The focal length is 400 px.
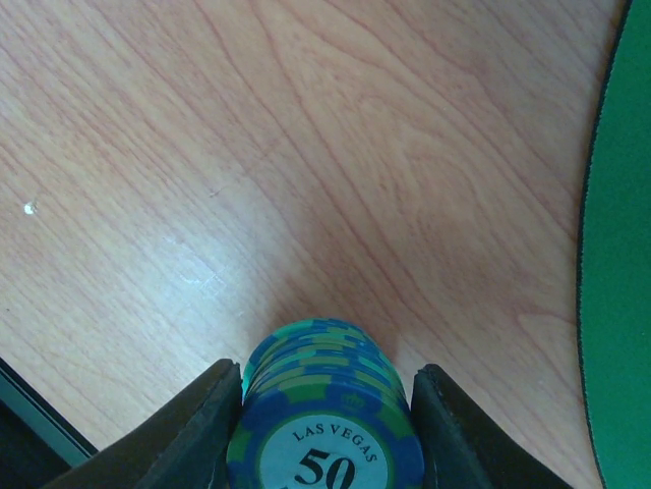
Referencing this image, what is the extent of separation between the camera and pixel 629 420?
11.4 cm

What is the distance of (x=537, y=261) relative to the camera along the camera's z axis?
0.355ft

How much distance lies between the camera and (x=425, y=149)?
0.343 ft

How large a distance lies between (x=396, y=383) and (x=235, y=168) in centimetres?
6.8

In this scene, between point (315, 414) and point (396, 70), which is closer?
point (315, 414)

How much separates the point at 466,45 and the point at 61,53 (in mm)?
105

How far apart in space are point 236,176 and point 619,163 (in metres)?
0.100

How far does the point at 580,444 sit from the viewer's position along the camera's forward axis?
11.7 centimetres

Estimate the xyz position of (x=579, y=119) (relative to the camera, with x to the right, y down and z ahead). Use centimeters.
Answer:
(6.5, -3.2, 10.2)

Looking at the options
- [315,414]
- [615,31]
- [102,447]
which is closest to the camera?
[315,414]

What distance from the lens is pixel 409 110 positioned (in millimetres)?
103

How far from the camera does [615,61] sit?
9.7cm

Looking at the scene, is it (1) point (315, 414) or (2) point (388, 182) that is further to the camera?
(2) point (388, 182)

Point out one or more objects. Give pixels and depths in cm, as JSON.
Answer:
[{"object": "green mat", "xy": [626, 306], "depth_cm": 10.8}]

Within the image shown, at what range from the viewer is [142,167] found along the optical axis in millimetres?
108

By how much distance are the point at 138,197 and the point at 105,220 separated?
1.2 cm

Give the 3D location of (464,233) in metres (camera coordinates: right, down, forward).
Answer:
(0.037, -0.003, 0.108)

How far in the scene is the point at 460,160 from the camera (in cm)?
10.5
